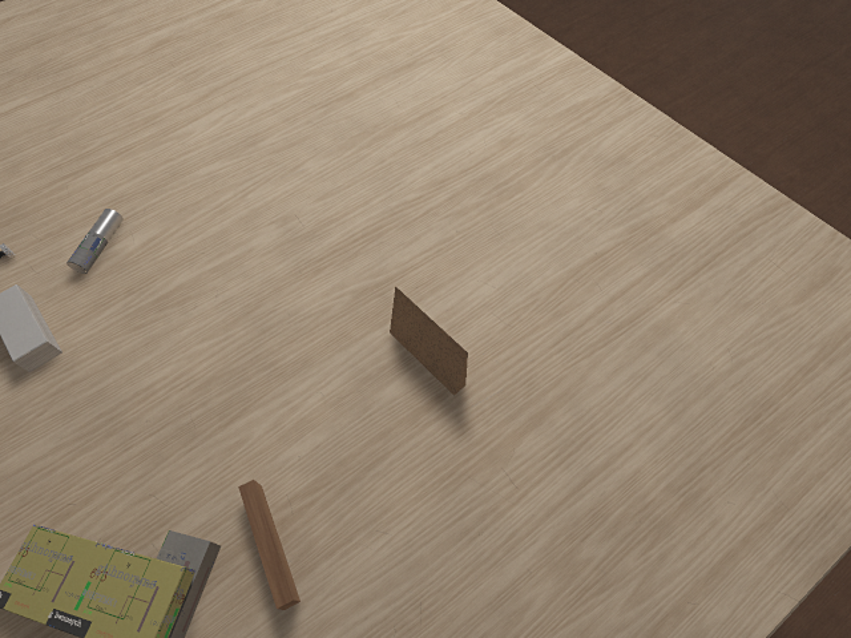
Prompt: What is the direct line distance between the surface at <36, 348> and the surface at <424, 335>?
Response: 31.7 centimetres.

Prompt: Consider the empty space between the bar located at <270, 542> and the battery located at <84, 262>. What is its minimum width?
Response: 26.6 centimetres.

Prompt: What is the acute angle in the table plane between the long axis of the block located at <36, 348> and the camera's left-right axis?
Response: 50 degrees.

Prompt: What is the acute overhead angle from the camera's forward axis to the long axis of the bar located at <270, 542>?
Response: 23 degrees.

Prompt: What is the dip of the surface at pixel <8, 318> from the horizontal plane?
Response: 0 degrees.

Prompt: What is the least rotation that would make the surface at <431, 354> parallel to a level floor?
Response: 77 degrees.

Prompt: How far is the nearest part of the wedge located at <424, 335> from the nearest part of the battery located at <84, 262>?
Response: 28.6 centimetres.

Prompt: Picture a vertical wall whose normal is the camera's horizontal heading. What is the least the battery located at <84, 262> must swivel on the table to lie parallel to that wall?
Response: 75 degrees.

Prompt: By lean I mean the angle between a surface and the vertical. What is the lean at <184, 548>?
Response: 90 degrees.

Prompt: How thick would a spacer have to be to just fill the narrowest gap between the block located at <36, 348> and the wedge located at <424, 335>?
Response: 27.8 centimetres.

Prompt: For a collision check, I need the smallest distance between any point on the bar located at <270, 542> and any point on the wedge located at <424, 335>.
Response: 15.2 centimetres.

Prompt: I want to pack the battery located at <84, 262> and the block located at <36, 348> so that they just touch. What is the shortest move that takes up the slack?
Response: 4.0 centimetres.

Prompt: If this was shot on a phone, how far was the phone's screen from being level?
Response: 30 degrees.

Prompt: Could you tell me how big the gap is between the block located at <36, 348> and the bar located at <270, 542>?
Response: 21.3 centimetres.

